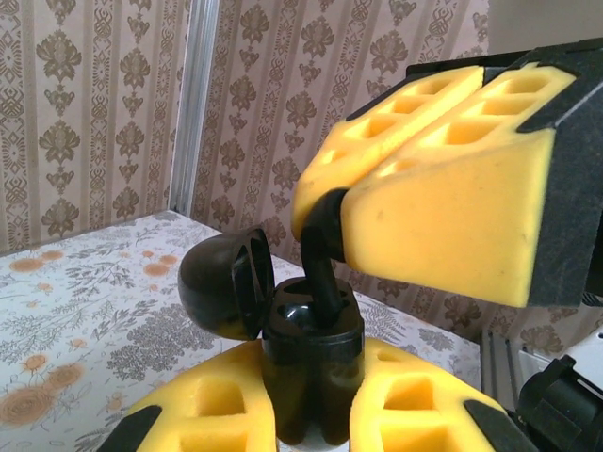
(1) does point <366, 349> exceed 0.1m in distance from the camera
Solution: no
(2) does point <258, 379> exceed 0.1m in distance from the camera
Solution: no
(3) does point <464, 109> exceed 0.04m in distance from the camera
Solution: yes
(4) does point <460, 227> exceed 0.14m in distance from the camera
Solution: no
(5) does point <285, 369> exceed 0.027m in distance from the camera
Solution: yes
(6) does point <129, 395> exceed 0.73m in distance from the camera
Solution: no
